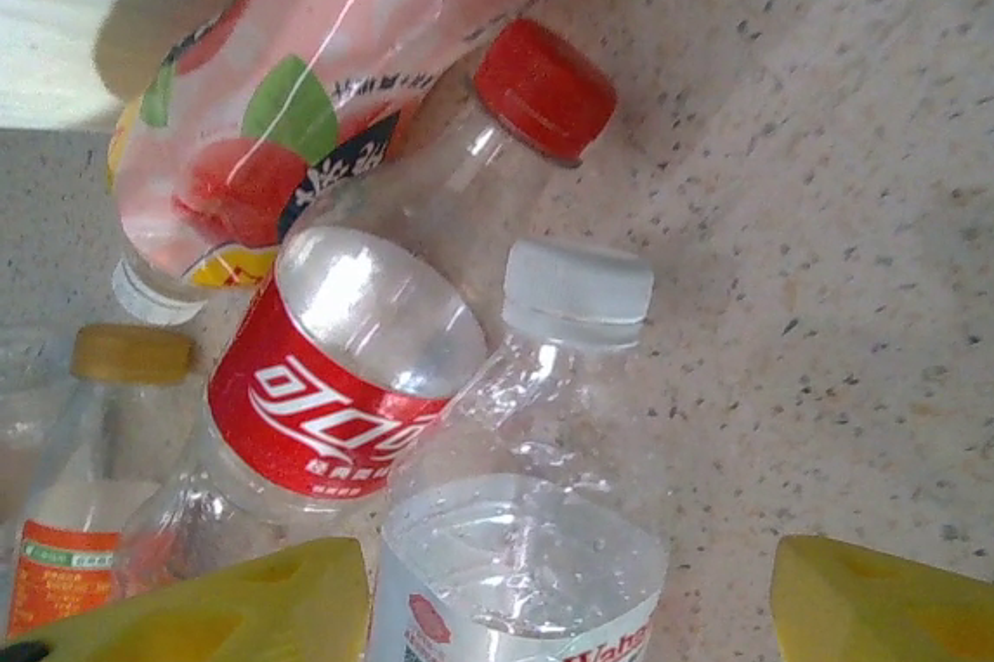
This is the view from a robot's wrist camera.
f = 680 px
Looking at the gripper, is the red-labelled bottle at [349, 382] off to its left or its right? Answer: left
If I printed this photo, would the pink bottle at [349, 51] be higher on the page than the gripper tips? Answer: yes
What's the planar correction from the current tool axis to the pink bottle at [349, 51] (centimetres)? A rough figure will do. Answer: left by 5cm, up by 6cm
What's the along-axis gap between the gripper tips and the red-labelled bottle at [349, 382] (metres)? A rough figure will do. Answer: approx. 0.07m
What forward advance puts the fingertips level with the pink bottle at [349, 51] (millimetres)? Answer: approx. 96mm
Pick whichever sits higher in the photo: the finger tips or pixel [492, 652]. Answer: the finger tips
